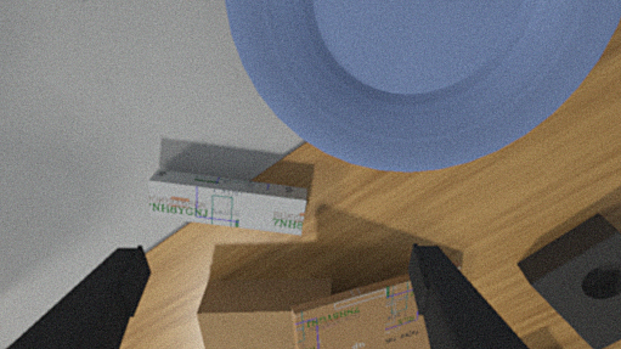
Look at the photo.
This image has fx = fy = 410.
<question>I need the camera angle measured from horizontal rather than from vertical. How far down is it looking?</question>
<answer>roughly 62°</answer>
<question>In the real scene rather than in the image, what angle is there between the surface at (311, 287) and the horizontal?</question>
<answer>roughly 90°</answer>
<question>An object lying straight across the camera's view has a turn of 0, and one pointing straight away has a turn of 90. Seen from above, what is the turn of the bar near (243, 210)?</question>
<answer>roughly 8°</answer>
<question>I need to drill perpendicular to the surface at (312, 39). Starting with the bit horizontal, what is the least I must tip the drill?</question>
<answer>roughly 62°</answer>
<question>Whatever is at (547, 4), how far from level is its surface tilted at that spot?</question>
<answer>roughly 28°</answer>
